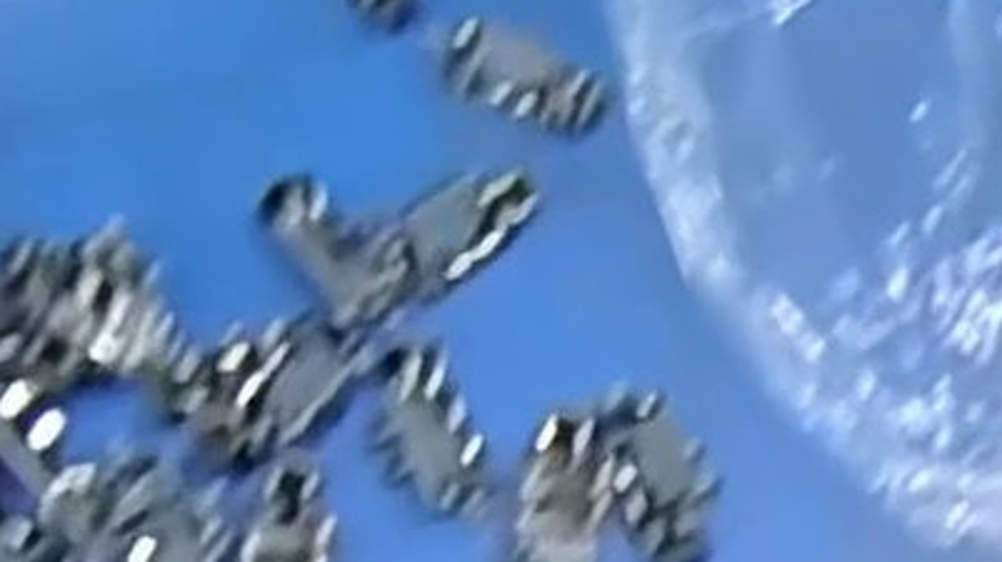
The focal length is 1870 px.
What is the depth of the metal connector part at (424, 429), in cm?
23.5
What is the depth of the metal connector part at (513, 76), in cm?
26.8
